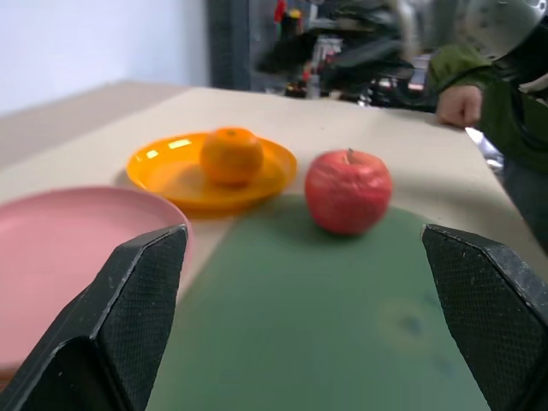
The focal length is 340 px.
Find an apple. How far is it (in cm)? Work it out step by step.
Position in the image: (348, 181)
Edges: (305, 191), (391, 191)
Size in the image = 391 - 305 = 86 px
Actual size ≈ 7.6 cm
Distance from the camera = focal length · actual size / size in the image = 340 · 7.6 / 86 = 30.0 cm
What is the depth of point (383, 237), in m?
0.313
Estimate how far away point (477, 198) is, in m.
0.393
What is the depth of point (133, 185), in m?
0.395
